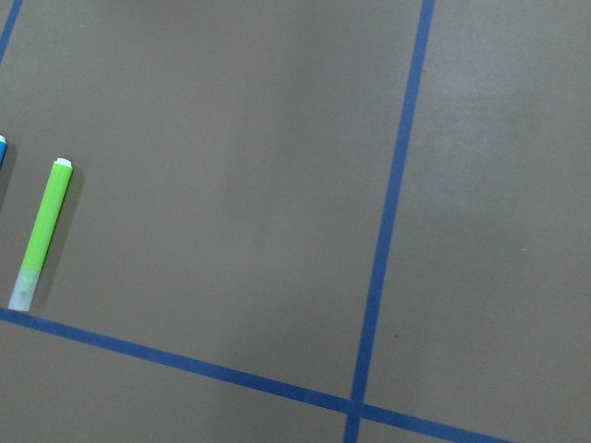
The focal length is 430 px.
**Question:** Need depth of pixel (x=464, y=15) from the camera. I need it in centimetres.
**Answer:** Close to 36.0 centimetres.

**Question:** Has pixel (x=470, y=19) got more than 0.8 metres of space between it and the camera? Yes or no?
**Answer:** No

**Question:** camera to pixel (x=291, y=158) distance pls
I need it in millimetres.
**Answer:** Approximately 358 millimetres.

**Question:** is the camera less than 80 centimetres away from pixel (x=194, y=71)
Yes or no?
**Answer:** Yes

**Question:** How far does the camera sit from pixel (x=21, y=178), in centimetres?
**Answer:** Pixel (x=21, y=178) sits about 39.2 centimetres away.

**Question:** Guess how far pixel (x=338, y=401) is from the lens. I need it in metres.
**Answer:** The camera is 0.315 metres from pixel (x=338, y=401).

